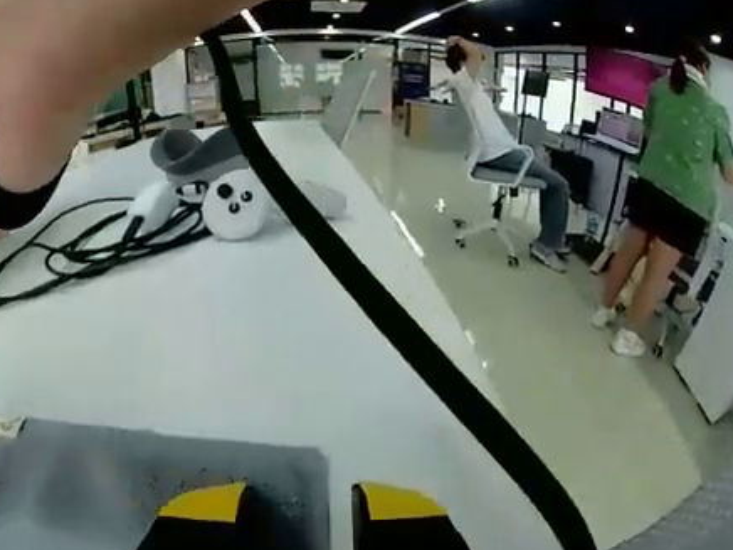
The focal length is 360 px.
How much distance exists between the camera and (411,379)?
17.5cm

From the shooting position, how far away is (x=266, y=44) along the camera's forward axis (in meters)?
4.951

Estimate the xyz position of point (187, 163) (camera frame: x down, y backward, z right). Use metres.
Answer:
(-0.151, -0.404, -0.224)

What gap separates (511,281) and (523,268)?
0.233 metres

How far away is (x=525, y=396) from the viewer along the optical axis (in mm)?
1188

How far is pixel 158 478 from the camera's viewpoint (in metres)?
0.109

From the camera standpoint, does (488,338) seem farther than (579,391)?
Yes

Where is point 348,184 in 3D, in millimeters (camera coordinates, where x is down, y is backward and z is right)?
(-123, -473, -22)

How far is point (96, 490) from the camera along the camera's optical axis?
95mm

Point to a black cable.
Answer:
[429,362]

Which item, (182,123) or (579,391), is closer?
(579,391)

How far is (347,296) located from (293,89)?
236.05 inches

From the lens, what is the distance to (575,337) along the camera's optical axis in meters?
1.503

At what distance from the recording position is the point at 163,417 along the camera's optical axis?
0.137 metres

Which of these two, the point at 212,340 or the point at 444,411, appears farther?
the point at 212,340

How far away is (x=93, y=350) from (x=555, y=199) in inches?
86.54

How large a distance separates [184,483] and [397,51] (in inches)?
254.51

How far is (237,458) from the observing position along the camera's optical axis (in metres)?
0.125
